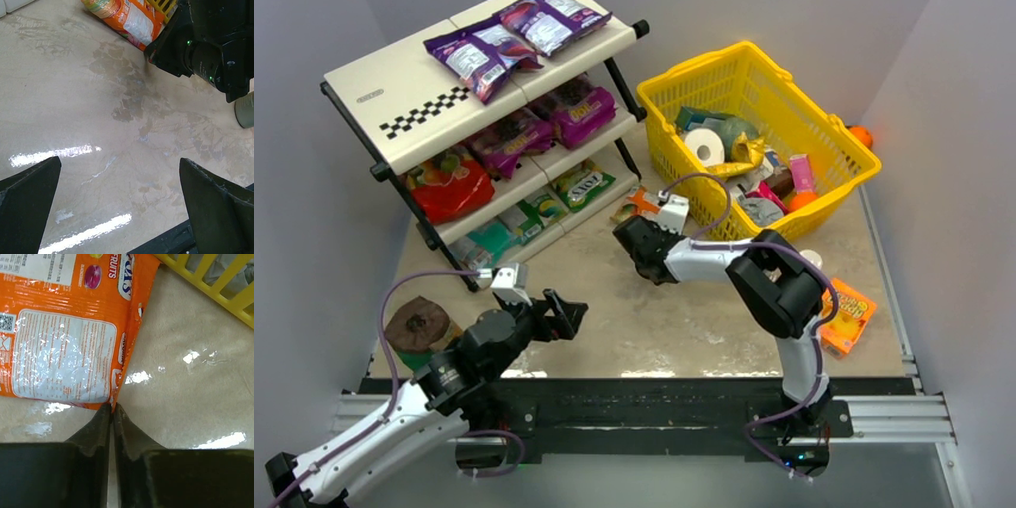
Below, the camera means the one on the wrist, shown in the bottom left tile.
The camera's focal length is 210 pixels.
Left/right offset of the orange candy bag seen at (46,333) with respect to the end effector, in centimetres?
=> Left: 4.0 cm.
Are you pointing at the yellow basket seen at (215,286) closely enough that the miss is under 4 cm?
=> No.
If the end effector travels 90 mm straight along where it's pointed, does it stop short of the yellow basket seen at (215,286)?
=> No.
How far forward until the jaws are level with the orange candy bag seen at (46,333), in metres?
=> 0.024 m.
